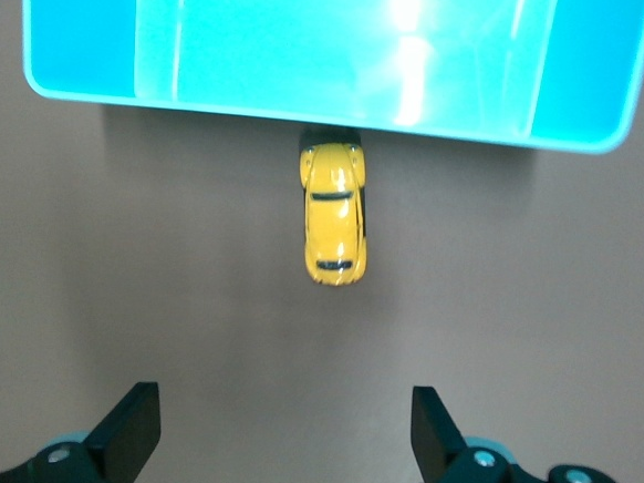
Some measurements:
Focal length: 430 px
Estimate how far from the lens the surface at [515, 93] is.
30.6 cm

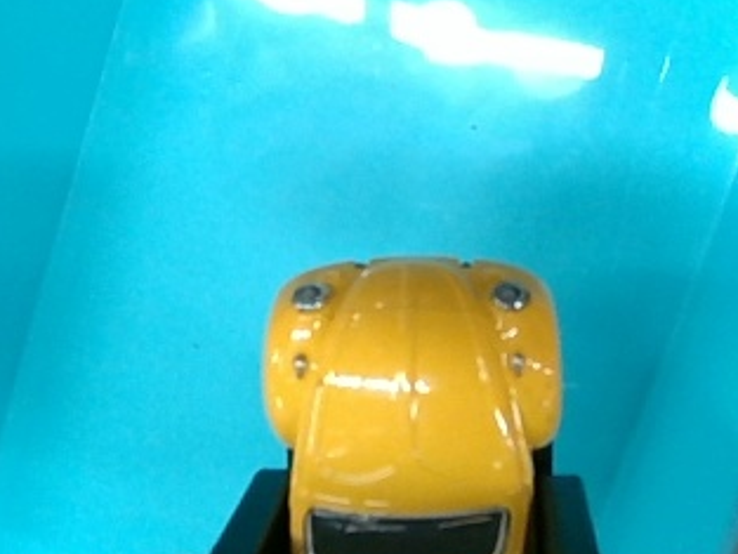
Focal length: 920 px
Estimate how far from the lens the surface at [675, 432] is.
28.1 cm

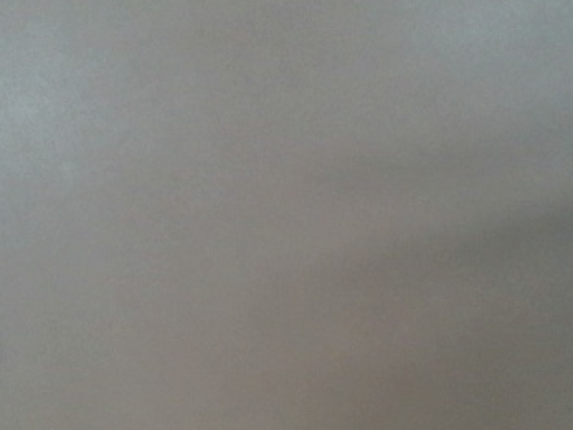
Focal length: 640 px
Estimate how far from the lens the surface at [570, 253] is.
66.8 cm

